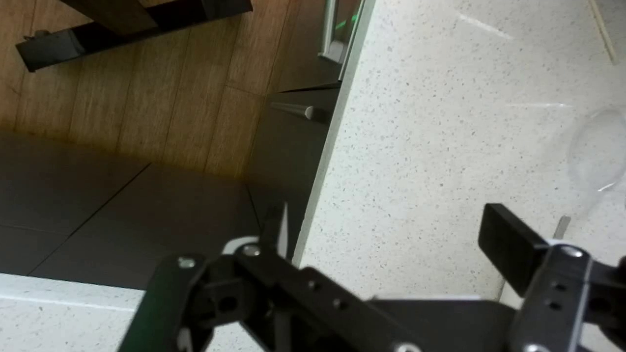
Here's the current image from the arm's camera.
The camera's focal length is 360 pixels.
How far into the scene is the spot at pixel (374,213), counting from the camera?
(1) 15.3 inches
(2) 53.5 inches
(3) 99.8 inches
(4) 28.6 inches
1
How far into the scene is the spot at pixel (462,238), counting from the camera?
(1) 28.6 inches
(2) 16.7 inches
2
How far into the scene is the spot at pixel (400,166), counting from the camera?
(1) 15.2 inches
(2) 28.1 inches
1
